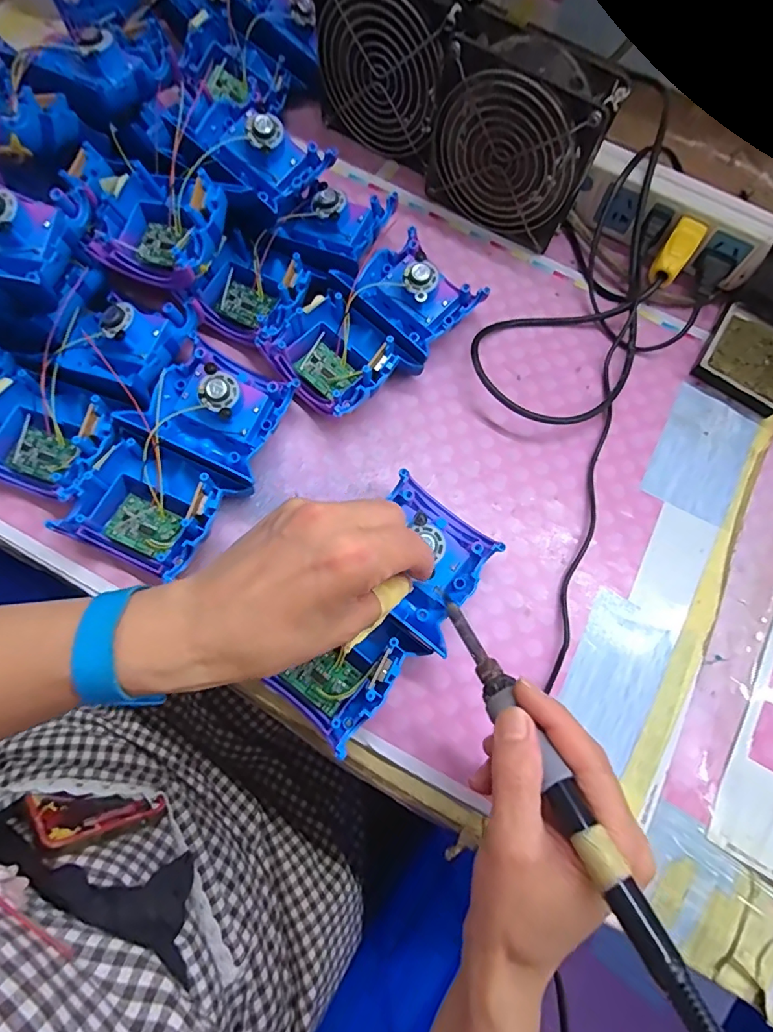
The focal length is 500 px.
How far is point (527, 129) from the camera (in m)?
0.362
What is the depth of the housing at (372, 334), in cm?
37.3
